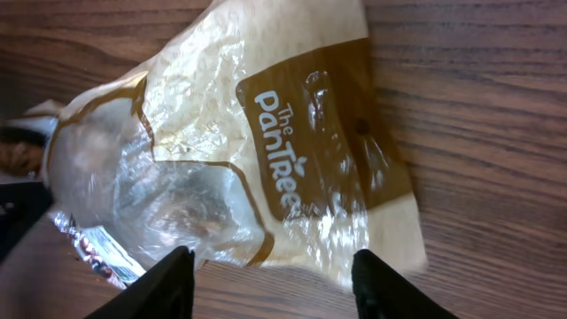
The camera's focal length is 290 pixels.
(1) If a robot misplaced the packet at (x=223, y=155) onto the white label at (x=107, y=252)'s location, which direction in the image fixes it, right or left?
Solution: Right.
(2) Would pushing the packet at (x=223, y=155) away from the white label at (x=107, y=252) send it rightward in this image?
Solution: Yes.
